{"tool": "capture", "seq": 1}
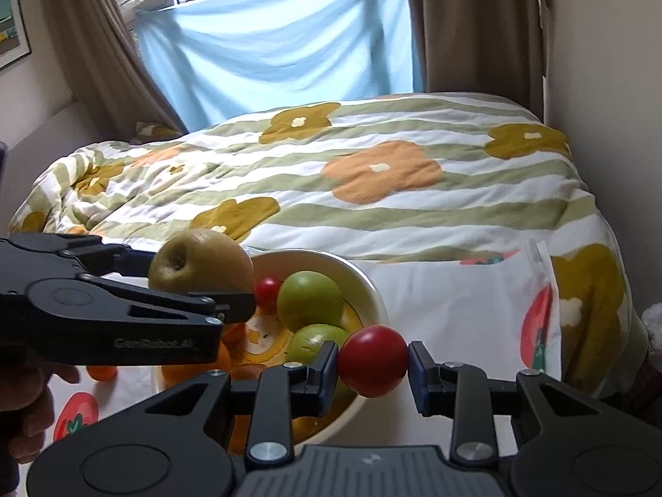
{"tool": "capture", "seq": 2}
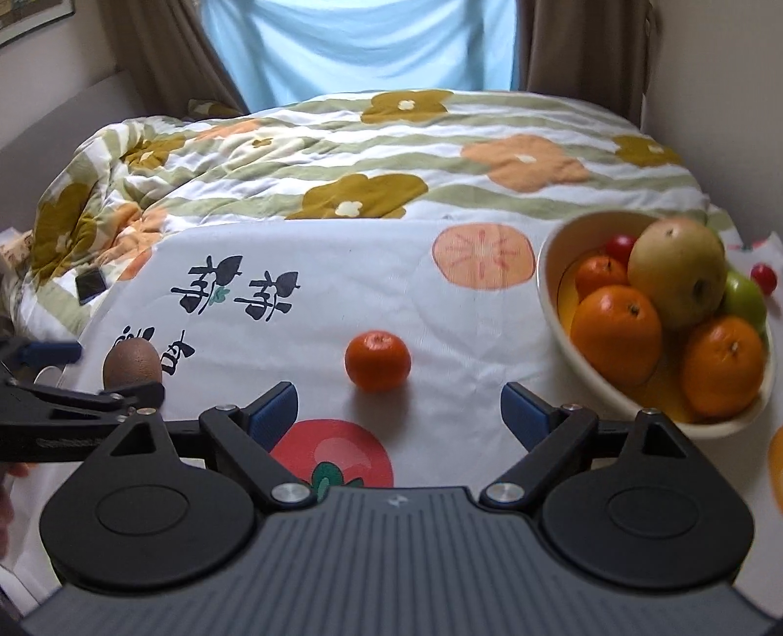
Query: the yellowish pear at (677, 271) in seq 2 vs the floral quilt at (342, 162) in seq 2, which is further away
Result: floral quilt
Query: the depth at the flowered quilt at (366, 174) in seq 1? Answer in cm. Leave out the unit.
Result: 81.3
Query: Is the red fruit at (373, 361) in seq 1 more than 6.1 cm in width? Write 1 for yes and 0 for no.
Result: 0
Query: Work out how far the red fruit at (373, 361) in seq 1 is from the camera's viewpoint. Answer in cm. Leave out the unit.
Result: 13.2
